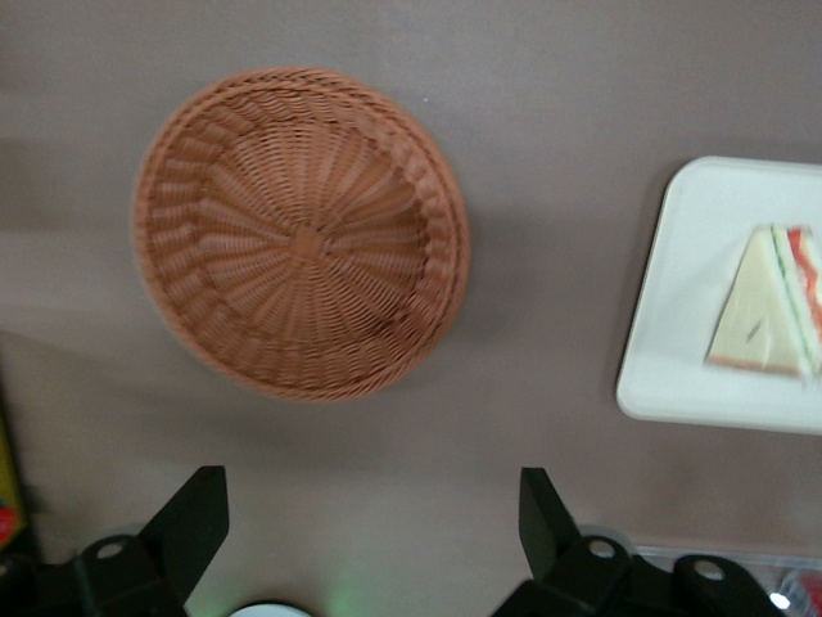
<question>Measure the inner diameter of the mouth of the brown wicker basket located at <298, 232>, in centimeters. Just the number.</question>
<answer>27</answer>
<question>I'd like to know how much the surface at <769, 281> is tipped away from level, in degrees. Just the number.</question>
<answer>1</answer>
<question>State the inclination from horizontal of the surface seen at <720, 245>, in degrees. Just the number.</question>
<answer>1</answer>
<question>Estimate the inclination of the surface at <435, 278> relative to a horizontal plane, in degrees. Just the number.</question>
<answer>56</answer>
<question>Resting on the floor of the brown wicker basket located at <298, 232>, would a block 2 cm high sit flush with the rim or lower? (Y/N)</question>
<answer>Y</answer>
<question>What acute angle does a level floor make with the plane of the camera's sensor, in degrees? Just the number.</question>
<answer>20</answer>
